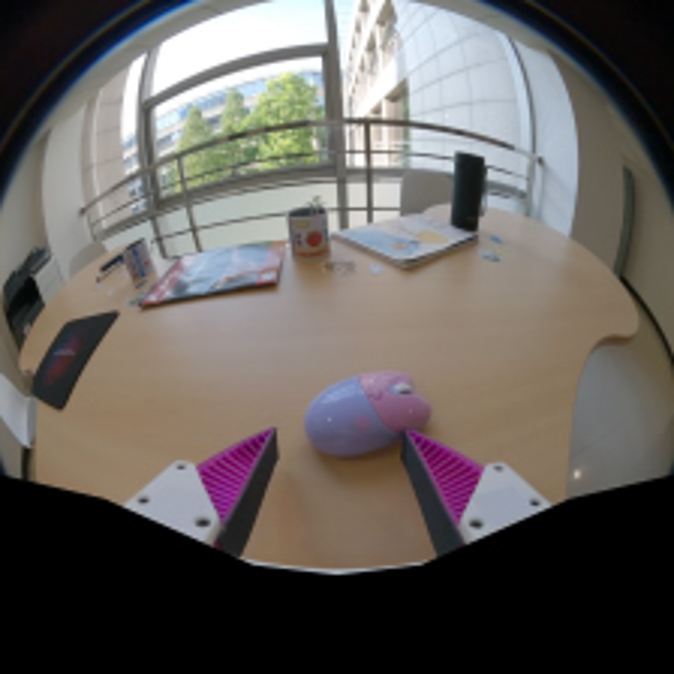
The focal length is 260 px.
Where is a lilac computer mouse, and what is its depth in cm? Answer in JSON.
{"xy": [362, 416], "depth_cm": 18.1}
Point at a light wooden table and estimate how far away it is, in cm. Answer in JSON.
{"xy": [332, 332], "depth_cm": 30.8}
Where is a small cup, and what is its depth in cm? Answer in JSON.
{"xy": [308, 227], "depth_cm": 41.5}
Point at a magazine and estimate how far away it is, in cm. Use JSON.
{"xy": [212, 275], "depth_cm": 43.6}
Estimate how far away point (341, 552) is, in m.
0.133
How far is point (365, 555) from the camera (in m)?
0.131
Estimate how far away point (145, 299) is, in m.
0.392
